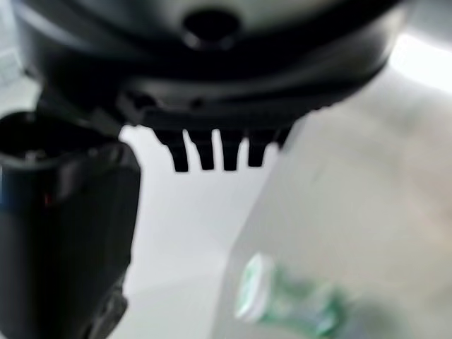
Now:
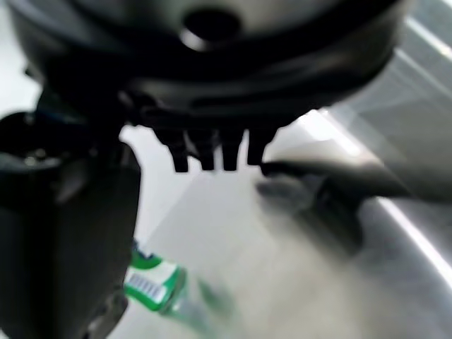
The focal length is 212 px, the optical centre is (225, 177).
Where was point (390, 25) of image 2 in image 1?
on the gripper
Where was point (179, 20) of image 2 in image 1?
on the gripper
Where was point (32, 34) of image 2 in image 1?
on the gripper
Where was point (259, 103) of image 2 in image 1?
on the gripper
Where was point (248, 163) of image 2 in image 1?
on the gripper
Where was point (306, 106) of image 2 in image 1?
on the gripper
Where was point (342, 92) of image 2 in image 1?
on the gripper
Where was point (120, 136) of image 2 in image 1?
on the gripper
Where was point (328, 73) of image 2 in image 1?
on the gripper
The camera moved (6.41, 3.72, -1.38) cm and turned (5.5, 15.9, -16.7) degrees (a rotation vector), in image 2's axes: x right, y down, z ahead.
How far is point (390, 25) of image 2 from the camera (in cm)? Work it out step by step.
In image 1: it moves with the camera, so can't triangulate
Estimated depth ≈ 4.7 cm
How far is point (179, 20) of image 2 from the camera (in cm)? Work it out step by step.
In image 1: it moves with the camera, so can't triangulate
Estimated depth ≈ 4.3 cm
